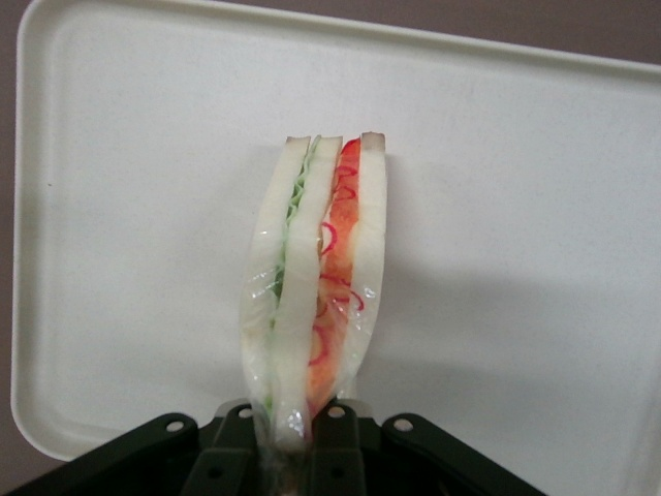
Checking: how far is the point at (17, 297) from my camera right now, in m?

It's about 0.236 m away.

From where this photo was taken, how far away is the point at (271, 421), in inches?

Close to 4.8 in.

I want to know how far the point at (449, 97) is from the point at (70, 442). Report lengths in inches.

It comes to 11.8 in.

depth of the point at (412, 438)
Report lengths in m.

0.103 m from the camera.

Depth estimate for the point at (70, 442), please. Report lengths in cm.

About 24.7 cm.

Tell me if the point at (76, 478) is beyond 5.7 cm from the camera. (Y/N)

Y.

